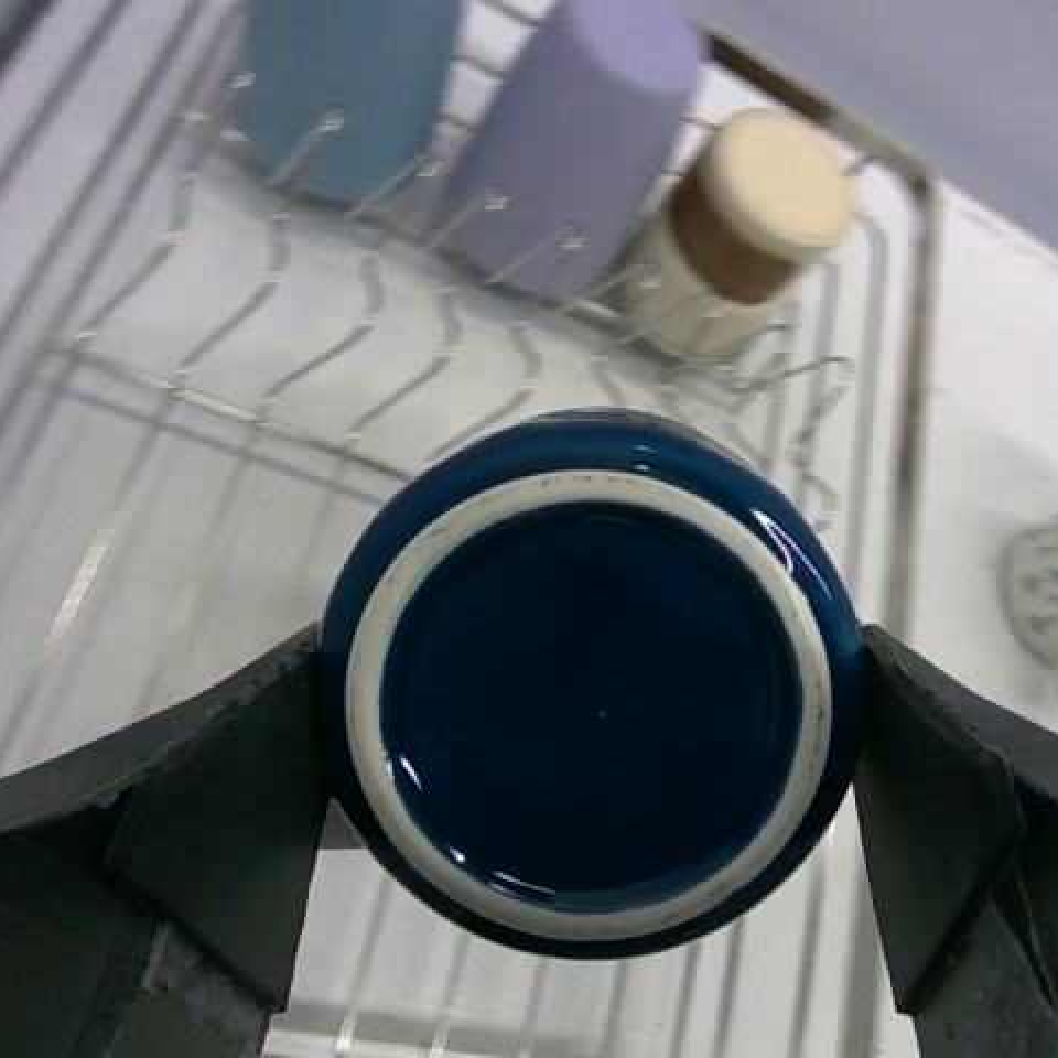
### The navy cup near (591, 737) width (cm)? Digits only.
7.7

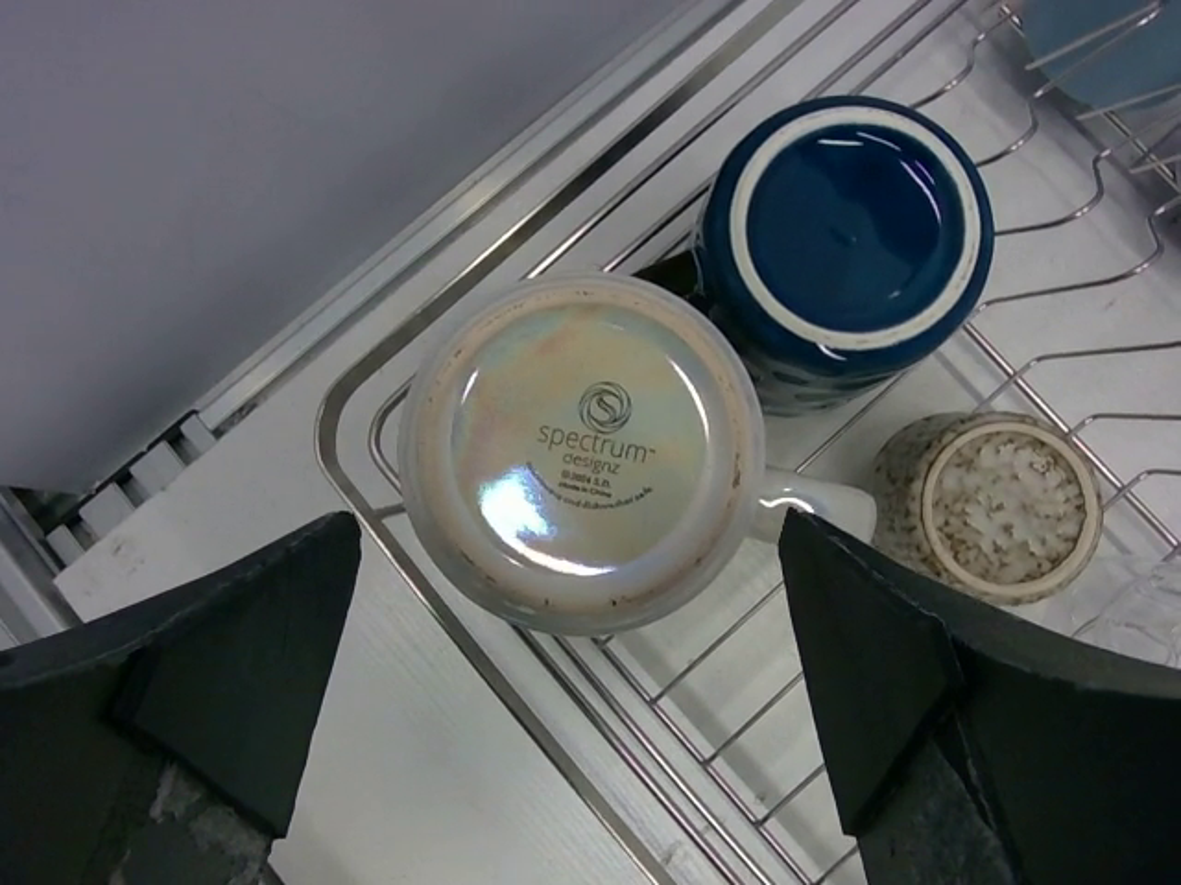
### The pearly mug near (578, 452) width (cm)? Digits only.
8.4

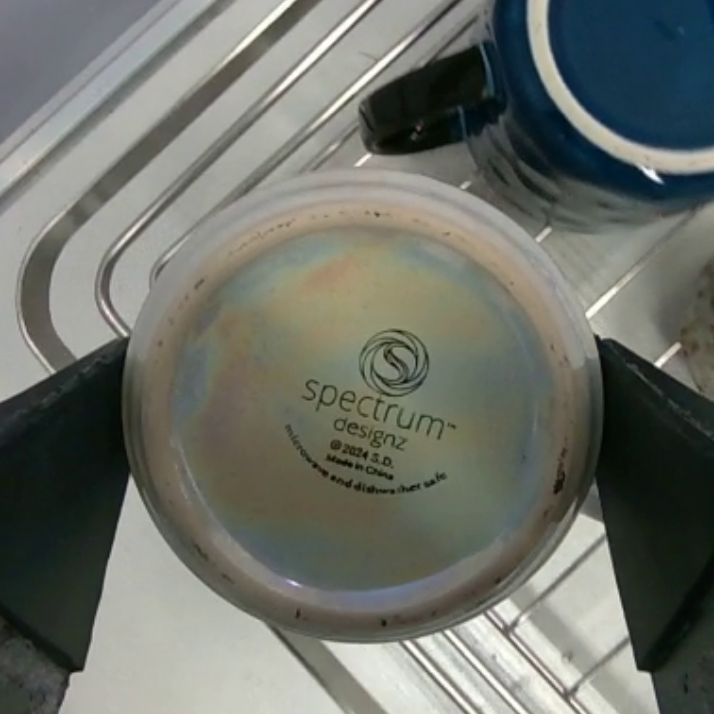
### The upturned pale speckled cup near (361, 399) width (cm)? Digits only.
8.0

